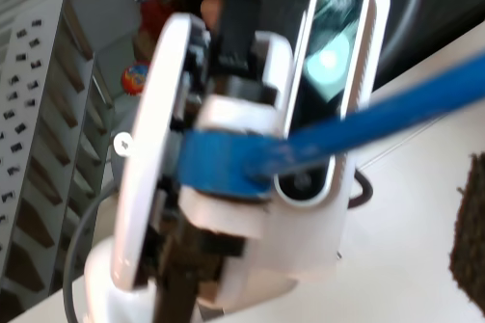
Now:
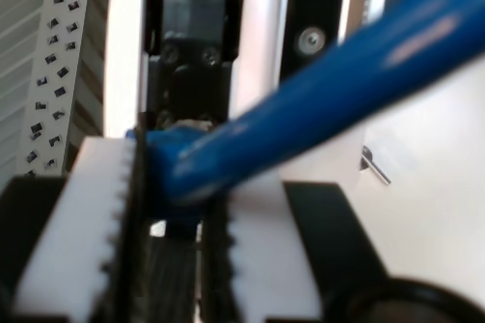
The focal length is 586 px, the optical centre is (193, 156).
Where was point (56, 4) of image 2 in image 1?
[18, 61]
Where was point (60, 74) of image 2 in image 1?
[17, 130]
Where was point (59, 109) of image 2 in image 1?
[14, 165]
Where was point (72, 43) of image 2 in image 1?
[32, 101]
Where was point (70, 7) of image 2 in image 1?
[32, 65]
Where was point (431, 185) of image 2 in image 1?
[379, 261]
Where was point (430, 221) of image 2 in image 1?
[378, 296]
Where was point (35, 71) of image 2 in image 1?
out of view
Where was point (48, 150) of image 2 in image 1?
[0, 207]
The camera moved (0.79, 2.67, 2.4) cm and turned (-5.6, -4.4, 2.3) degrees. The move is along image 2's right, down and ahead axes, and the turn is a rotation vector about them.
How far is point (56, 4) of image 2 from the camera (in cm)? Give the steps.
In image 1: (18, 61)
Lens distortion: small
Without the rotation = (18, 61) rotated by (5.6, 4.4, -2.3) degrees = (58, 10)
Parallax in y = 10 - 4 = 6 px, too small to triangulate
Depth by eye ≈ 336.1 cm
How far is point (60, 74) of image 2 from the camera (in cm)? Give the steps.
In image 1: (17, 130)
Lens distortion: small
Without the rotation = (17, 130) rotated by (5.6, 4.4, -2.3) degrees = (62, 79)
Parallax in y = 79 - 74 = 5 px, too small to triangulate
Depth by eye ≈ 335.7 cm
